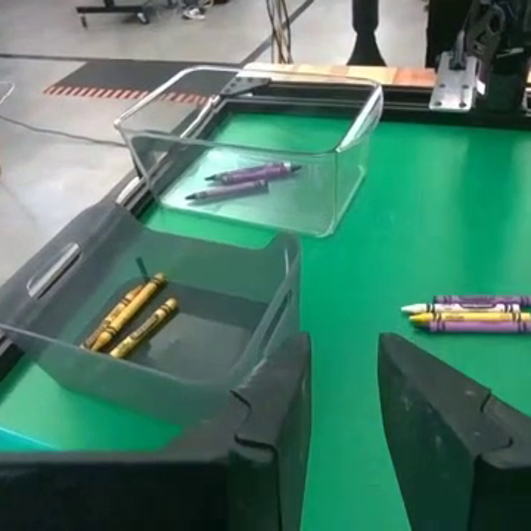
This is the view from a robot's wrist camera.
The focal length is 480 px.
**Question:** If the yellow crayon at (168, 307) and the purple crayon at (276, 170) were packed into a tray keeping their left-to-right order from the photo, which end would the yellow crayon at (168, 307) go in, right or left?
**Answer:** left

**Question:** A bar sliding in from the left side of the image would reach which one last, the yellow crayon at (168, 307) or the purple crayon at (276, 170)?
**Answer:** the purple crayon

